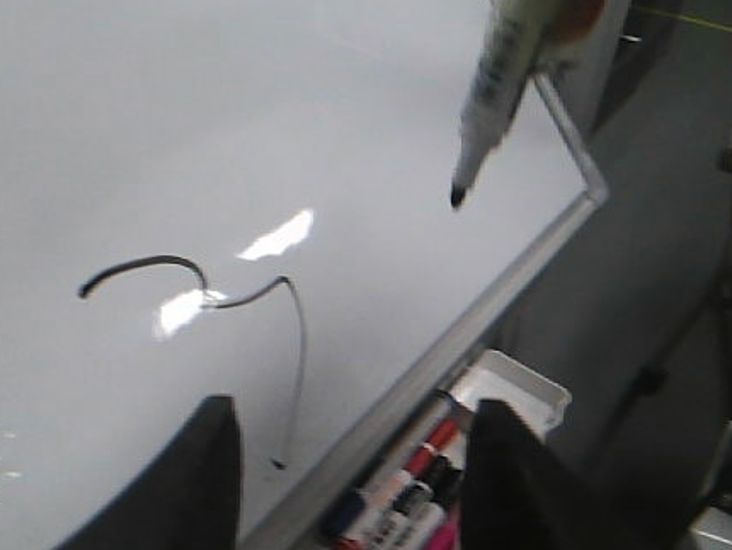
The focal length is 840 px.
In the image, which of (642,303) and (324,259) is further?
(642,303)

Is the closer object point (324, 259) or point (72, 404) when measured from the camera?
point (72, 404)

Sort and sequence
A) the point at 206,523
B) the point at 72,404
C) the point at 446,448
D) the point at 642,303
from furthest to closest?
the point at 642,303
the point at 446,448
the point at 72,404
the point at 206,523

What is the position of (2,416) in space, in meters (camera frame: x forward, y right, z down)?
(0.303, -0.129, 0.050)

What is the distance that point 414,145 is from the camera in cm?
51.7

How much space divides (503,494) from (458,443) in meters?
0.544

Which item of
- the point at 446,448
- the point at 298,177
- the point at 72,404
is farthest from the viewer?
the point at 446,448

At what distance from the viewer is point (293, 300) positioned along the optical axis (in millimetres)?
419

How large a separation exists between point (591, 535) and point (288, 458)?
12.64 inches

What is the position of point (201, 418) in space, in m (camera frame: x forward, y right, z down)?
(0.104, -0.020, 0.017)

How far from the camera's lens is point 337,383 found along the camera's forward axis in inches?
16.91

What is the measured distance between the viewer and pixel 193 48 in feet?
1.318

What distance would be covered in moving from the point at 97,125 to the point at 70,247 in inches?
2.23

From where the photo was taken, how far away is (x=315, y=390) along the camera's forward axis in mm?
417

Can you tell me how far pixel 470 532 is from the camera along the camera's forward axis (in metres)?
0.124

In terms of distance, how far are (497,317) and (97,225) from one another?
0.275 meters

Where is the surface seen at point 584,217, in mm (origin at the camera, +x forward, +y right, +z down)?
(640, 166, -44)

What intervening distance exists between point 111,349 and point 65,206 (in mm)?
60

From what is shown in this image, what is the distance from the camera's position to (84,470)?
320 millimetres

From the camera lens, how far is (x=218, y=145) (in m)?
0.402

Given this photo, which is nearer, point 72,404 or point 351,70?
point 72,404

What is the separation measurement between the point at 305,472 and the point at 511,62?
24.9cm

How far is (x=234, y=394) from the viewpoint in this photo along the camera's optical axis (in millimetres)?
380
